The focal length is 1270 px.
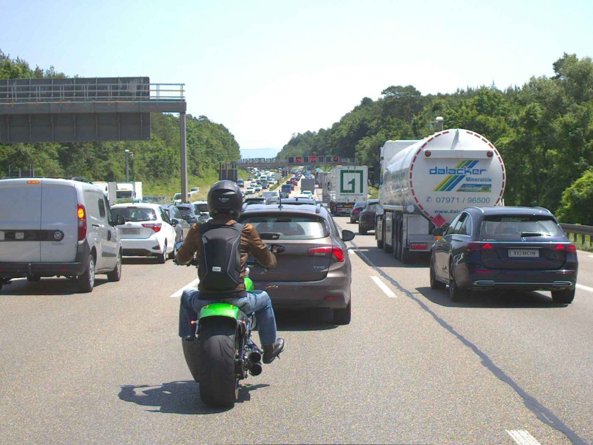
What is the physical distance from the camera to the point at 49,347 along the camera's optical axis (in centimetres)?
1308

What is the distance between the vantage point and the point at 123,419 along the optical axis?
8921 mm

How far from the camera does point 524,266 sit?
59.9ft

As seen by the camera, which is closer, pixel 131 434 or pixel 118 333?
pixel 131 434

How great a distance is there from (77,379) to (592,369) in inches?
186

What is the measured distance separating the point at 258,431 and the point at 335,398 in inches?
67.6

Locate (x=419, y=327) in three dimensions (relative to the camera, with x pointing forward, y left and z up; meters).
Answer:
(15.46, -1.50, -1.27)

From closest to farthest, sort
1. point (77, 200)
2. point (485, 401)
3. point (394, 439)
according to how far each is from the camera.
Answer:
point (394, 439)
point (485, 401)
point (77, 200)

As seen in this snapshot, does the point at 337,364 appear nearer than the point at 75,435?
No

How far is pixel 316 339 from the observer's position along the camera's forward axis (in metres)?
14.0

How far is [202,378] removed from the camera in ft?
29.0

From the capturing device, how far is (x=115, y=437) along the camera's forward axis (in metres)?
8.22

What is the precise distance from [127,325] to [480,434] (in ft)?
25.7

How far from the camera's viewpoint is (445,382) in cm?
1068

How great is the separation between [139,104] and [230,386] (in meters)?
72.1

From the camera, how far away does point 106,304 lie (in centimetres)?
1855

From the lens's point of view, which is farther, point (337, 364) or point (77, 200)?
point (77, 200)

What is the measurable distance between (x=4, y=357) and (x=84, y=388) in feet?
7.22

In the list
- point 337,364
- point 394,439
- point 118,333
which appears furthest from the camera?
point 118,333

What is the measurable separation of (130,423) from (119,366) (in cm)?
306

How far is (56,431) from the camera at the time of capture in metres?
8.33

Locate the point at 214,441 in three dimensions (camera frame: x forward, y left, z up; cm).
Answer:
(811, 52, -138)

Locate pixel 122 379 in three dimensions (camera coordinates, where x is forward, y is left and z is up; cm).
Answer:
(1087, 148, -133)
